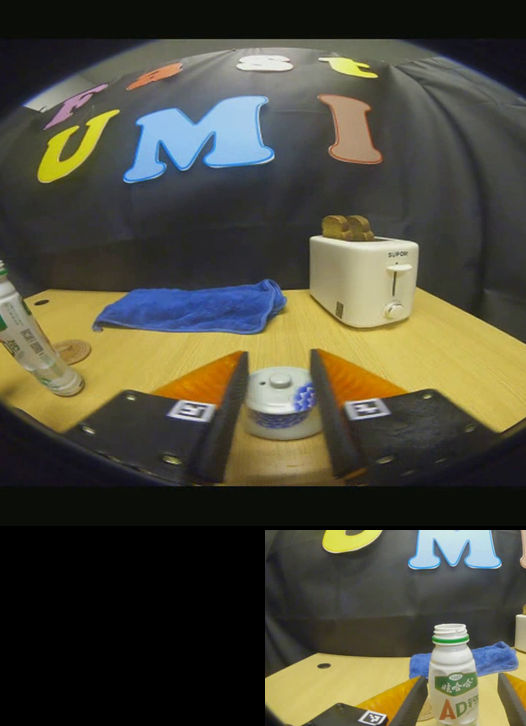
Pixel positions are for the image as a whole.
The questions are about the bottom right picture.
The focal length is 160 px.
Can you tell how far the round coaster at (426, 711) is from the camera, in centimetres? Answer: 26.3
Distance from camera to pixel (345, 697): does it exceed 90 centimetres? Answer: Nope
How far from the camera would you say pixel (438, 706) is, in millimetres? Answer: 168
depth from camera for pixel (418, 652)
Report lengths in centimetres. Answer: 61.4
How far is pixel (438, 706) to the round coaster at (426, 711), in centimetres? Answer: 12.0
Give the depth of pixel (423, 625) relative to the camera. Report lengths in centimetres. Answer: 58.3
